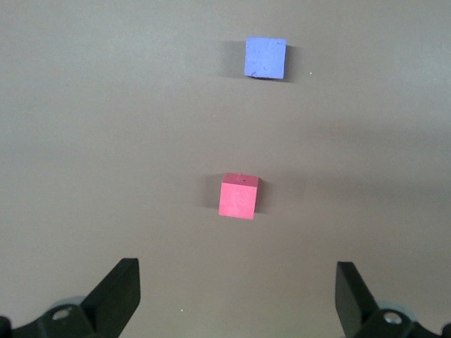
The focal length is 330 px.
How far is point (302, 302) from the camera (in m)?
0.67
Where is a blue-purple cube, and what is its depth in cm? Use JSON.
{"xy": [265, 53], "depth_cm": 51.2}
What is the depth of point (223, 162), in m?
0.61
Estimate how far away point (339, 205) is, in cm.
62.3
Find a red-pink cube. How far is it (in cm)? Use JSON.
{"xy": [237, 191], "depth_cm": 56.2}
